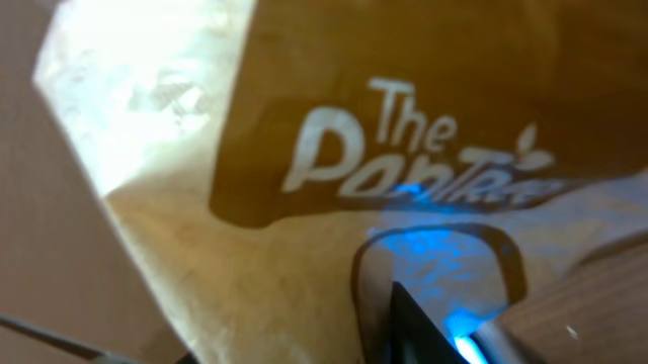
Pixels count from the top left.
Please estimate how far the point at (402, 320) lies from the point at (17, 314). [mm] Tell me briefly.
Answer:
About 544 millimetres apart.
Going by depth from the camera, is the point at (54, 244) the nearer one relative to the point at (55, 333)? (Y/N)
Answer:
Y.
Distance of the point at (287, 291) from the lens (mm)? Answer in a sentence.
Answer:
It's about 75 millimetres away.
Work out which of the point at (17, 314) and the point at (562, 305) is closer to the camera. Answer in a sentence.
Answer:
The point at (562, 305) is nearer.
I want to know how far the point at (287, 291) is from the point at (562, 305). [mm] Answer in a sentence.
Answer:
They're about 207 millimetres apart.
